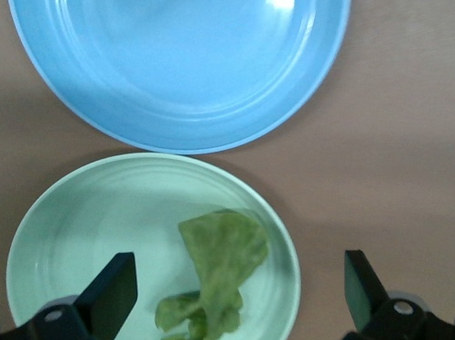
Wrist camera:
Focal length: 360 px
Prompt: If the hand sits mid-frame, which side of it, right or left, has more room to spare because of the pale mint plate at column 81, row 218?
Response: Right

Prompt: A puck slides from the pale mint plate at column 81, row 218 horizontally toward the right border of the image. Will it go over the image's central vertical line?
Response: Yes

